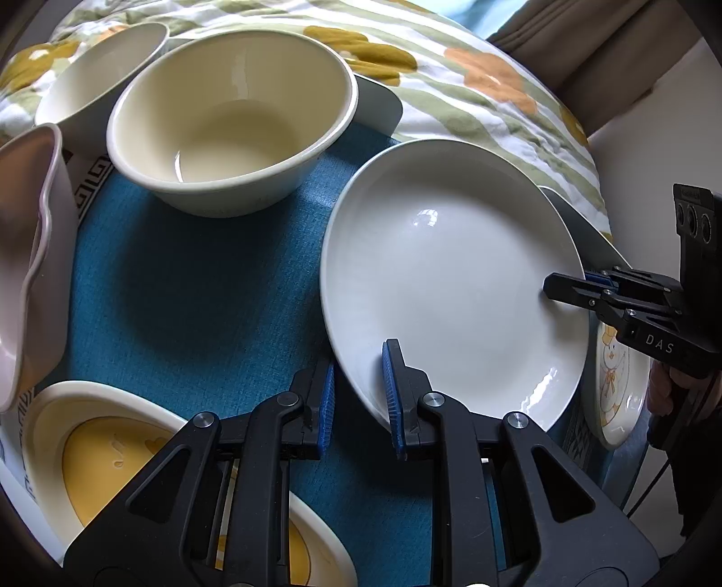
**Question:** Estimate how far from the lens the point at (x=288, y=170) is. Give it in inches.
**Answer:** 3.4 in

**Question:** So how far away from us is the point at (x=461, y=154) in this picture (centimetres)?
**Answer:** 15.1 cm

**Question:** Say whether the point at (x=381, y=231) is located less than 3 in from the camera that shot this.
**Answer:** No

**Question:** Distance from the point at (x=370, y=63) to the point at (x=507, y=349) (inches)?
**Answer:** 22.4 in

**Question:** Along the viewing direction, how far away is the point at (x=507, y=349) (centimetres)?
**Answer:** 14.5 cm

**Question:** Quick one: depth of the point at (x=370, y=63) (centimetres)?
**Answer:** 44.6 cm

